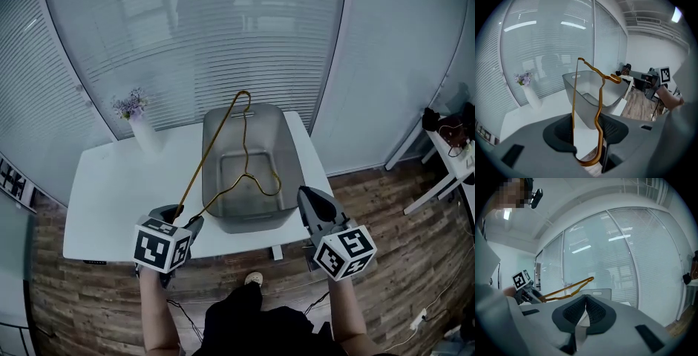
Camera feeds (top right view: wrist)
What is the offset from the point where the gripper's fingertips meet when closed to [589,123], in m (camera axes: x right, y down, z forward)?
(0.009, 0.119, 0.111)

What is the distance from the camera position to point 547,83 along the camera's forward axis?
477mm

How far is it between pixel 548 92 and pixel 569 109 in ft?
1.16

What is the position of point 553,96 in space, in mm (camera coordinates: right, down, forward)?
(-343, 91, 502)

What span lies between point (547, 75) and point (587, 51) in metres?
0.59

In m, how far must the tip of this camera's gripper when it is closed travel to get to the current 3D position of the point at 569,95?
0.25

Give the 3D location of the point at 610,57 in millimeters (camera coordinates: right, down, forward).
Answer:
(579, -715, 1060)

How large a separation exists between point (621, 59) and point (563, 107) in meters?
2.27

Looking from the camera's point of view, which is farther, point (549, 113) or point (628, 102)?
point (628, 102)

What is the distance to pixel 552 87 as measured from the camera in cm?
53.1

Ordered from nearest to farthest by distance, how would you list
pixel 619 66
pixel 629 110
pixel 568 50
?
pixel 568 50 < pixel 629 110 < pixel 619 66

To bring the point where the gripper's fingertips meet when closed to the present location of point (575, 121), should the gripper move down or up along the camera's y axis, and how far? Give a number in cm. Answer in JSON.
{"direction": "down", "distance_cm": 16.0}

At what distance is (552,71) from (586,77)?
1.157 feet

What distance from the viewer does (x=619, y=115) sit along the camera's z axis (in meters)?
0.32

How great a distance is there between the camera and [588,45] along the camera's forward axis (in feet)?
1.97

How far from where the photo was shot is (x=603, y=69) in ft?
3.35

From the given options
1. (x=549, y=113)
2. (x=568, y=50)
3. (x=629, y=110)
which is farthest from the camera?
(x=629, y=110)

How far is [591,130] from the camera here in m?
0.25

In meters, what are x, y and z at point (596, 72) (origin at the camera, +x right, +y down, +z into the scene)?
(0.082, -0.125, 0.409)

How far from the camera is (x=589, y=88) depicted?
531mm

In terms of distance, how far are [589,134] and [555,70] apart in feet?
2.01

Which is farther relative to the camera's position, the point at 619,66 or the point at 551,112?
the point at 619,66

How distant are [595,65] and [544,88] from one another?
2.622 feet

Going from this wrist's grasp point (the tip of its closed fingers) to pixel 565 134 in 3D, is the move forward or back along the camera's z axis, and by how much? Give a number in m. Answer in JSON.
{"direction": "back", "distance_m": 0.046}

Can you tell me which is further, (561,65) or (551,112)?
(561,65)

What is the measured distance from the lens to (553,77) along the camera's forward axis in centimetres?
50.3

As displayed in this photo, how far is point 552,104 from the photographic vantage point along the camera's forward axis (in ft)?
1.34
